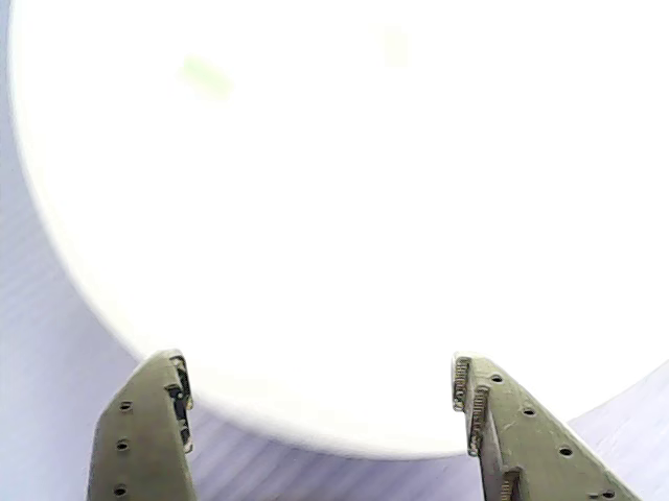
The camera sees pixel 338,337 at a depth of 19.8 centimeters.
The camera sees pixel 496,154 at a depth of 17.4 centimeters.
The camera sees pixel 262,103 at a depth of 18.9 centimeters.
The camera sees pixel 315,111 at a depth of 18.5 centimeters.
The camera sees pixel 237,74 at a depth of 18.8 centimeters.
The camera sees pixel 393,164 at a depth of 18.4 centimeters.
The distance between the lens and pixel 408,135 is 18.1 centimeters.
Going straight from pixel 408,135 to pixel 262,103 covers 5.1 centimeters.
